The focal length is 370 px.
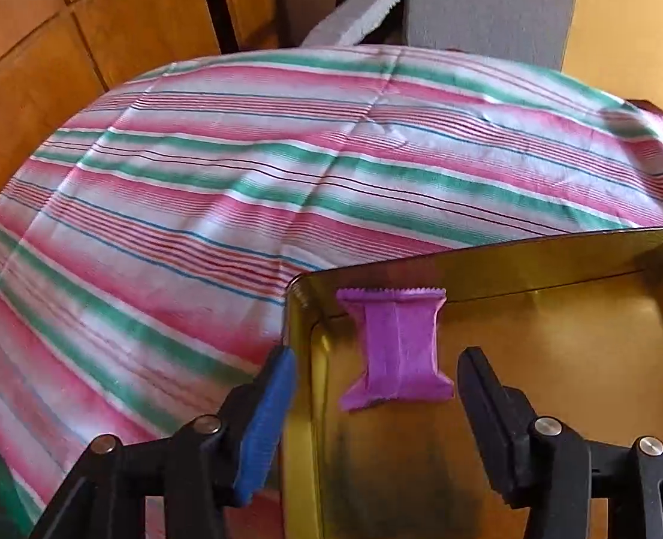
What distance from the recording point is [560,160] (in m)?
0.252

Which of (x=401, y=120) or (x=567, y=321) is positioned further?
(x=401, y=120)

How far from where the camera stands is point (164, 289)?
24.7 centimetres

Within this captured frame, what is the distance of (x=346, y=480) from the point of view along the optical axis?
16.6 cm

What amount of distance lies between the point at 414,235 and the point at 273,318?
0.105 meters

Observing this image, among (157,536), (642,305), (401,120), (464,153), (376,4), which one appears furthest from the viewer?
(376,4)

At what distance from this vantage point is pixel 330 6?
0.977 meters

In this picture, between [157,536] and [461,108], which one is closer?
[157,536]

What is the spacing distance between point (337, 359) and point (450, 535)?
0.115m

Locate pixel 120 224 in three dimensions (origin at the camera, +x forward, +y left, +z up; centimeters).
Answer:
(29.4, 19.3, 3.8)

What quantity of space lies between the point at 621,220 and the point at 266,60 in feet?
1.314

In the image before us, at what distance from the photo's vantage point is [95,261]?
10.80 inches

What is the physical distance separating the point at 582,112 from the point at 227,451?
39.1 centimetres

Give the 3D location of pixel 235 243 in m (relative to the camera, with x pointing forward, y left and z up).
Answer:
(0.258, 0.069, 0.018)

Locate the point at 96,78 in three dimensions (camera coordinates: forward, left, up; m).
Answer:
(0.553, 0.484, 0.369)

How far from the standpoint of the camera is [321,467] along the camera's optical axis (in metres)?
0.171

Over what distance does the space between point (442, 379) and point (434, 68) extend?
0.295 meters

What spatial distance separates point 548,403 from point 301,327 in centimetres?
13.9

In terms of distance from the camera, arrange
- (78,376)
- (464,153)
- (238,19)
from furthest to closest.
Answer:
(238,19), (464,153), (78,376)

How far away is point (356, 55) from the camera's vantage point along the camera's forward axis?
0.341 meters

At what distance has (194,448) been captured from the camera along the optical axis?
69 mm

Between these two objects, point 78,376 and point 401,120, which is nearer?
point 78,376

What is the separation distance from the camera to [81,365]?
0.734 ft
